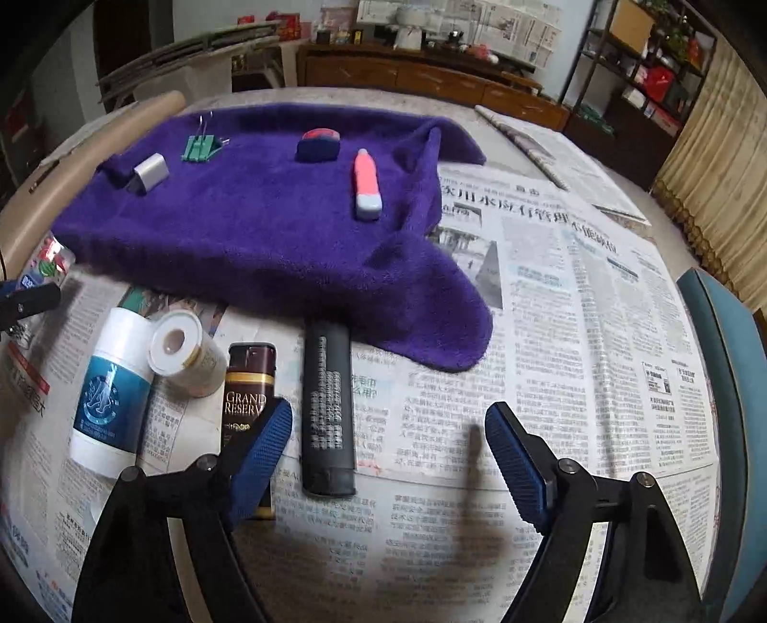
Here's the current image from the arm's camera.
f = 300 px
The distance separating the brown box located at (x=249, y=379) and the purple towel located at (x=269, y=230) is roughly 9.7 centimetres.
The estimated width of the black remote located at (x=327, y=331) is 2.1 centimetres.
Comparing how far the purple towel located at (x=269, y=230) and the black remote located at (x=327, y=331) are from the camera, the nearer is the black remote.
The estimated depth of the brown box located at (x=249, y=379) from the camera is 11.3 centimetres.
